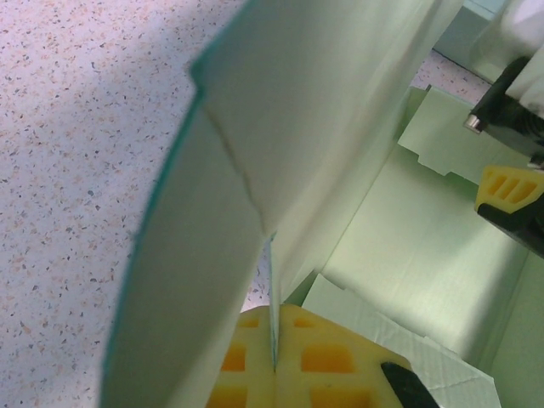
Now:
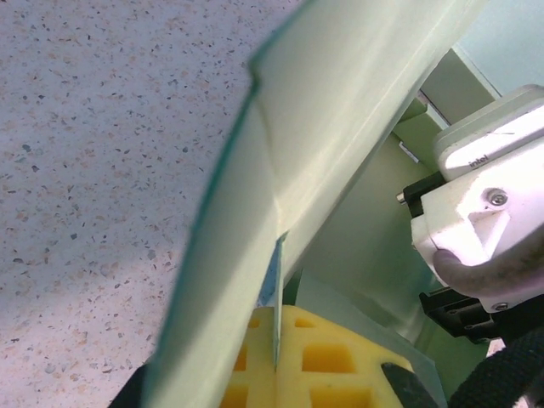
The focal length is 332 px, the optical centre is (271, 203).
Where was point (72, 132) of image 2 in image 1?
[120, 173]
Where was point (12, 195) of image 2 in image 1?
[84, 230]
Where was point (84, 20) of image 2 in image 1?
[120, 85]
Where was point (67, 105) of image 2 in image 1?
[115, 154]
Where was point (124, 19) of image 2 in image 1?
[149, 75]
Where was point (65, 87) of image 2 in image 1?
[112, 140]
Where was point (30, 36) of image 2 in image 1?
[85, 109]
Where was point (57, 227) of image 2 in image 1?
[117, 250]
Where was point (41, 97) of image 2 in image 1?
[96, 152]
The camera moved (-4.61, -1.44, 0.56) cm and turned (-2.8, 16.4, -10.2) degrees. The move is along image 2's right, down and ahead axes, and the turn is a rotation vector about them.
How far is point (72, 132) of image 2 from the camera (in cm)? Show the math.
Match in image 1: (120, 173)
Lens distortion: small
Without the rotation = (120, 173) rotated by (2.8, -16.4, 10.2) degrees = (-6, 107)
Disparity in x = -6 - 72 = -78 px
Pixels from centre = -6 - 271 = -277 px
Depth = (focal length · move right - pixels from centre · move ahead) / disparity = (332 · (-4.61) - (-277) · 0.56) / (-78) = (-1530.52 - (-155.12)) / (-78) = -1375.4 / (-78) = 17.6 cm
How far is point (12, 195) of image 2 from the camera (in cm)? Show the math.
Match in image 1: (84, 230)
Lens distortion: small
Without the rotation = (84, 230) rotated by (2.8, -16.4, 10.2) degrees = (-71, 167)
Disparity in x = -71 - 12 = -83 px
Pixels from centre = -71 - 271 = -342 px
Depth = (focal length · move right - pixels from centre · move ahead) / disparity = (332 · (-4.61) - (-342) · 0.56) / (-83) = (-1530.52 - (-191.52)) / (-83) = -1339 / (-83) = 16.1 cm
